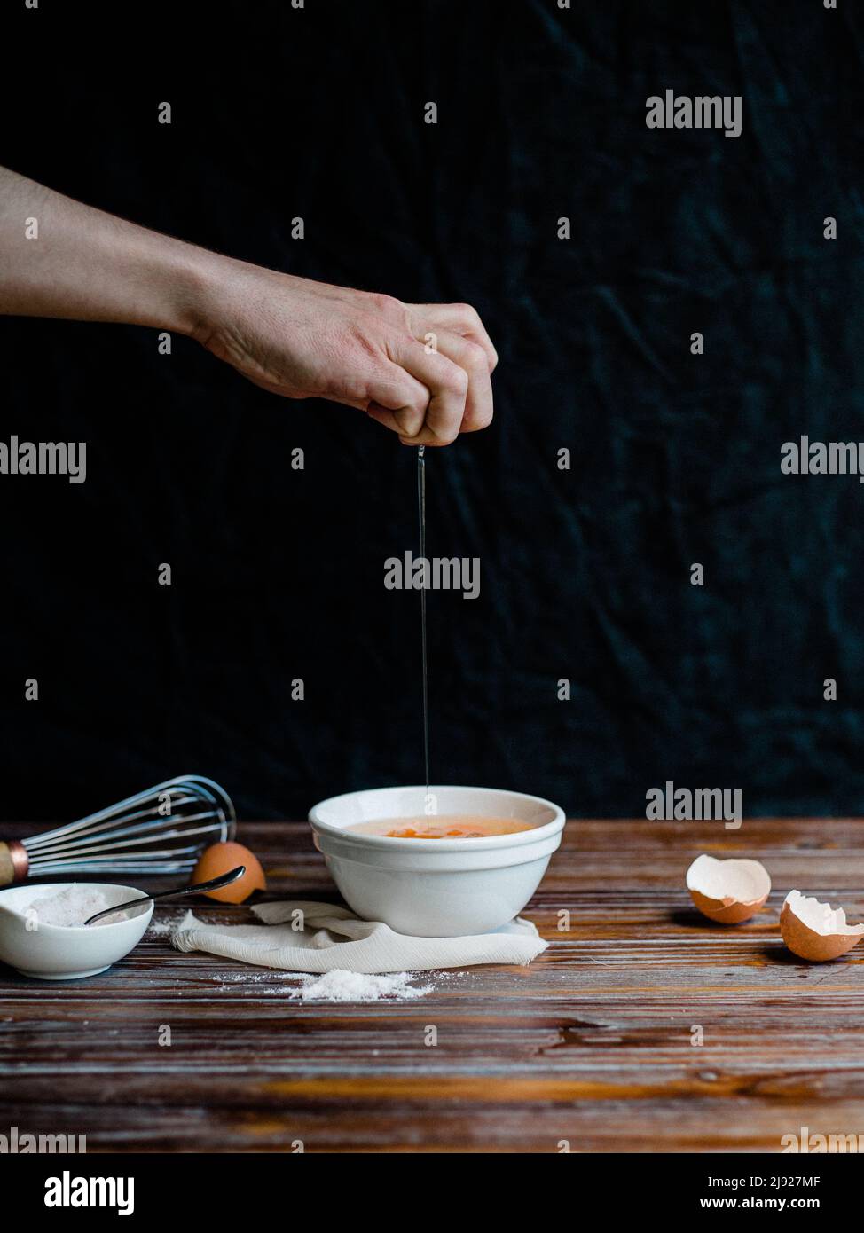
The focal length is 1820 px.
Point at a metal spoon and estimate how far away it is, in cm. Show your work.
Location: (177, 893)
Edges: (85, 920), (246, 871)
Span in the image = sqrt((246 - 85)**2 + (920 - 871)**2) = 168 px
True span ~ 10.1 cm
Distance from the camera = focal length * true span / span in the image = 1820 * 10.1 / 168 = 109.4 cm
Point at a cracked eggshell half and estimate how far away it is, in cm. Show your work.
Location: (727, 888)
Edges: (687, 882), (769, 893)
Span in the image = sqrt((769 - 687)**2 + (893 - 882)**2) = 83 px
True span ~ 5.1 cm
Distance from the camera = focal length * true span / span in the image = 1820 * 5.1 / 83 = 111.8 cm
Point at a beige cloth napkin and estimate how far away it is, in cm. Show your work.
Location: (350, 942)
Edges: (173, 938), (543, 949)
Span in the image = sqrt((543 - 173)**2 + (949 - 938)**2) = 370 px
True span ~ 20.7 cm
Distance from the camera = focal length * true span / span in the image = 1820 * 20.7 / 370 = 101.8 cm
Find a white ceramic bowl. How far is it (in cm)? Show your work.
Location: (435, 865)
Edges: (317, 847), (546, 862)
Span in the image = sqrt((546 - 317)**2 + (862 - 847)**2) = 229 px
True span ~ 12.9 cm
Distance from the camera = focal length * true span / span in the image = 1820 * 12.9 / 229 = 102.5 cm
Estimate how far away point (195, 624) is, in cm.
137.3
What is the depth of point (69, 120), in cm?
133.3
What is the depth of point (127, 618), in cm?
137.0
